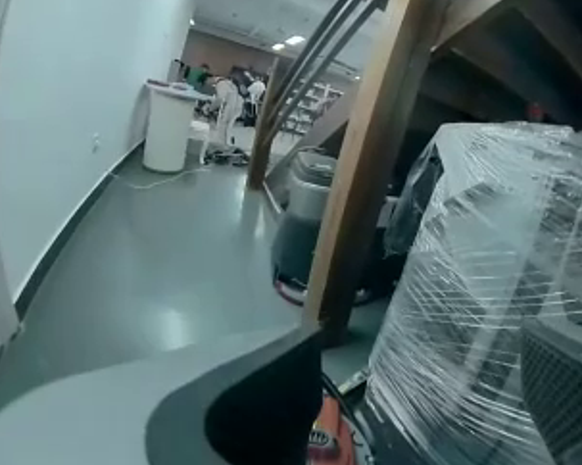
The wooden post at (390, 81) has a depth from the camera of 79 cm.
The red vacuum at (325, 450) has a depth from the camera of 45 cm.
The spot at pixel (375, 131) has a depth from the camera of 85 cm.
